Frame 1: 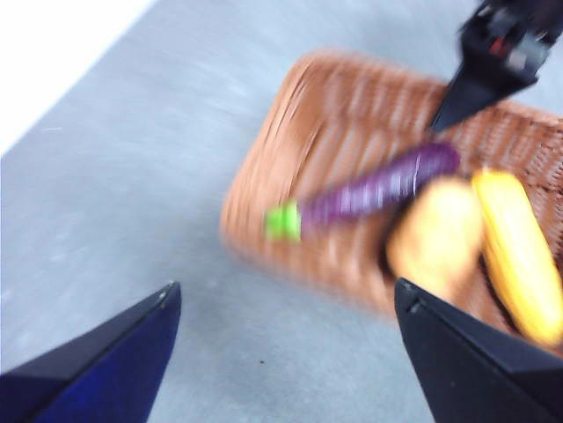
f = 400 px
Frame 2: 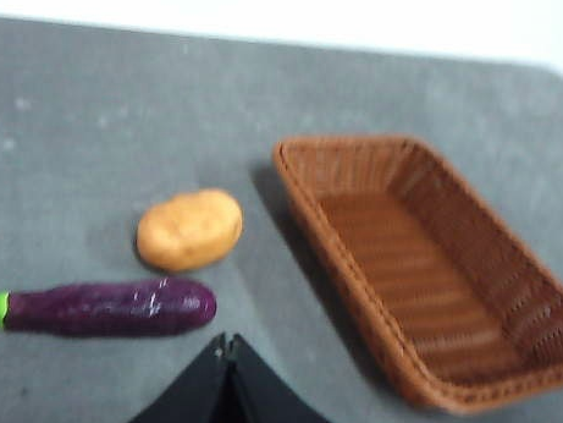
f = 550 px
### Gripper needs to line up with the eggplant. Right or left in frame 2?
Left

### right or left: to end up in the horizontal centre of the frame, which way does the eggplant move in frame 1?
Left

